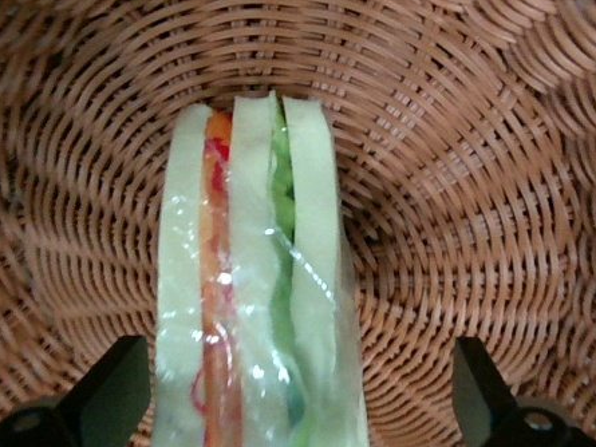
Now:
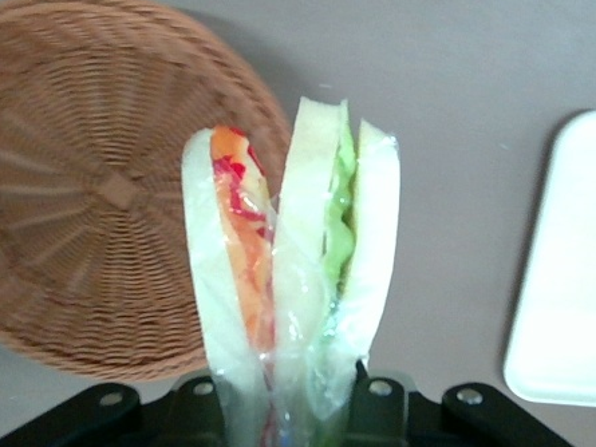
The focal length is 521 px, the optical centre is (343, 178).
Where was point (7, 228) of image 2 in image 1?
[26, 244]
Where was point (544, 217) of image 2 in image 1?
out of view
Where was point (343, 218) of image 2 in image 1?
moved
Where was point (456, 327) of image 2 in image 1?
out of view
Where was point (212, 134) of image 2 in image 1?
moved
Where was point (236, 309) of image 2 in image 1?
moved
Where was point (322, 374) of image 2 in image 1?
moved
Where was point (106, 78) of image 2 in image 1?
[365, 56]
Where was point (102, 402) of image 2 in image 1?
on the gripper
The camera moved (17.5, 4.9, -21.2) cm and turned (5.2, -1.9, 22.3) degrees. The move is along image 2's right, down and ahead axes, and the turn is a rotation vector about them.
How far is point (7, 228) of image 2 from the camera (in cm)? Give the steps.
Match in image 1: (26, 244)
Lens distortion: small
With the camera's turn undone = (26, 244) rotated by (-5.2, 1.9, -22.3) degrees = (99, 404)
Shift in y = 404 − 228 = 176 px
Pixels from centre = 404 − 178 = 226 px
Depth = (focal length × move down − pixels from centre × move ahead) ÷ shift = (521 × 4.9 − 226 × (-21.2)) ÷ 176 = (2552.9 − (-4791.2)) ÷ 176 = 7344.1 ÷ 176 = 41.7 cm
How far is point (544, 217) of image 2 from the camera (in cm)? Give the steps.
Match in image 1: out of view, so can't triangulate
Estimated depth ≈ 41.9 cm
